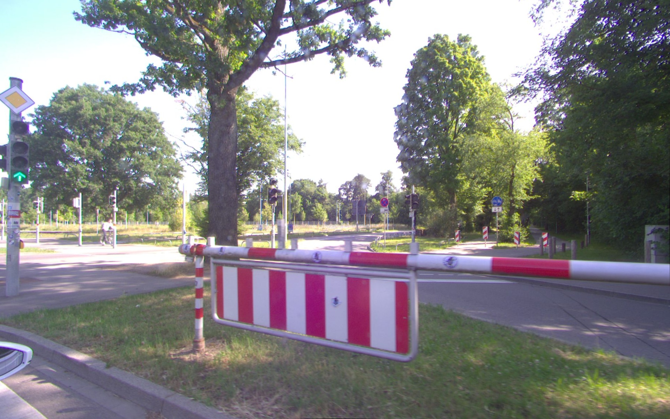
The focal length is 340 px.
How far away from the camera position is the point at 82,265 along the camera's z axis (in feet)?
37.1

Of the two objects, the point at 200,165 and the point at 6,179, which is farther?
the point at 200,165

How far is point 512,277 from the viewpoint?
1062 centimetres

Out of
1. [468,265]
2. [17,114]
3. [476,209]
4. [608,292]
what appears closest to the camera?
[17,114]

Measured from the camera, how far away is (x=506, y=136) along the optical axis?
74.5 ft

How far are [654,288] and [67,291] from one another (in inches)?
528

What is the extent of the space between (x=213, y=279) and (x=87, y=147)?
154 feet

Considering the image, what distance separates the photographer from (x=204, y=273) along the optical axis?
9.33 metres

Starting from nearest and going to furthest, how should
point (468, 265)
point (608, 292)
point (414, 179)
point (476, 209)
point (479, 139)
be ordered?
1. point (608, 292)
2. point (468, 265)
3. point (479, 139)
4. point (414, 179)
5. point (476, 209)

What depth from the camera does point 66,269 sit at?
34.4ft

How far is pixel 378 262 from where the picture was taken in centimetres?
1522

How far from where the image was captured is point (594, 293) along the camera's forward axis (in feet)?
27.5

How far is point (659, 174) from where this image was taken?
12278mm

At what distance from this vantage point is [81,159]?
5113 centimetres

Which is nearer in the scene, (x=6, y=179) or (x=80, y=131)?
(x=6, y=179)

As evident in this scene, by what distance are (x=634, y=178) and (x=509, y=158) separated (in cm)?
1025

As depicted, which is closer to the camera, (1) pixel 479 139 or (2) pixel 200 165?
(1) pixel 479 139

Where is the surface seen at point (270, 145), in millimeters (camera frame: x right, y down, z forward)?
(-5152, -5392, 27334)

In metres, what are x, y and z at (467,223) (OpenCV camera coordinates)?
(19.38, 1.11, 50.51)

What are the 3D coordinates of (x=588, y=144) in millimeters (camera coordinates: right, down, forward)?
(9009, -2438, 12185)

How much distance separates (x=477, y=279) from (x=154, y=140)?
48.9 meters

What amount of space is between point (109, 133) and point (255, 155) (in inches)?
1285

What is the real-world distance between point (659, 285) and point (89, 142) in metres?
51.7
